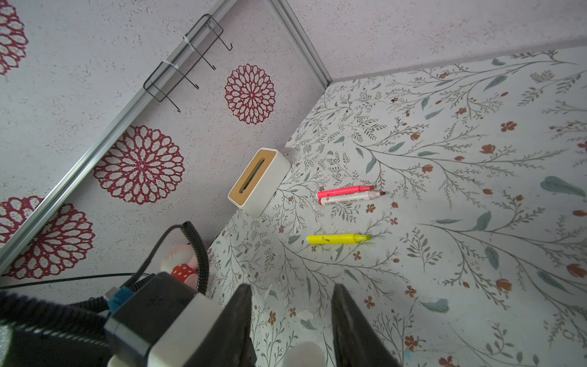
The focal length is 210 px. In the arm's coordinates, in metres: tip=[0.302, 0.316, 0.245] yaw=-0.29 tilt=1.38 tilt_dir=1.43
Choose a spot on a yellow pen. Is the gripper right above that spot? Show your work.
Yellow pen: at (338, 239)
Going straight down, the gripper lands: below the picture
Gap right in the picture ≈ -0.061 m
Gap up in the picture ≈ 0.161 m
Picture right, in the arm's axes = (cos(yaw), sin(yaw)) = (cos(-0.29), sin(-0.29)) = (0.958, -0.286)
Picture up, in the arm's axes = (-sin(yaw), cos(yaw)) = (0.286, 0.958)
Move = gap right * picture right + gap up * picture up = -0.061 * (0.958, -0.286) + 0.161 * (0.286, 0.958) = (-0.012, 0.172) m
Goal = tip + move = (0.302, 0.316) + (-0.012, 0.172) = (0.290, 0.488) m
Distance to move = sqrt((-0.012)^2 + 0.172^2) = 0.172 m
Lined up (within 0.02 m)? 0.172 >= 0.02, so no
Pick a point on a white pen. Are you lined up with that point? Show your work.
White pen: at (349, 199)
Going straight down, the gripper lands: below the picture
Gap right in the picture ≈ -0.023 m
Gap up in the picture ≈ 0.223 m
Picture right, in the arm's axes = (cos(yaw), sin(yaw)) = (cos(-0.29), sin(-0.29)) = (0.958, -0.286)
Picture up, in the arm's axes = (-sin(yaw), cos(yaw)) = (0.286, 0.958)
Move = gap right * picture right + gap up * picture up = -0.023 * (0.958, -0.286) + 0.223 * (0.286, 0.958) = (0.042, 0.220) m
Goal = tip + move = (0.302, 0.316) + (0.042, 0.220) = (0.344, 0.536) m
Distance to move = sqrt(0.042^2 + 0.220^2) = 0.224 m
Lined up (within 0.02 m)? 0.224 >= 0.02, so no
